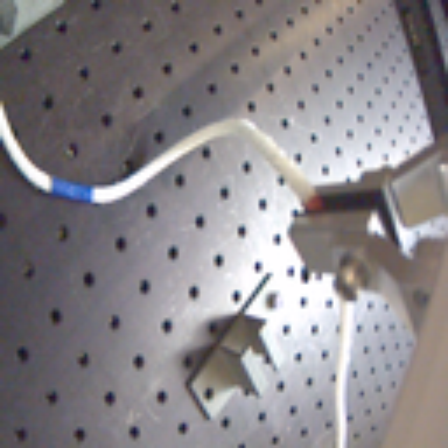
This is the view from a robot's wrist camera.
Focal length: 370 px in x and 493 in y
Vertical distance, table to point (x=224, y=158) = 0.0in
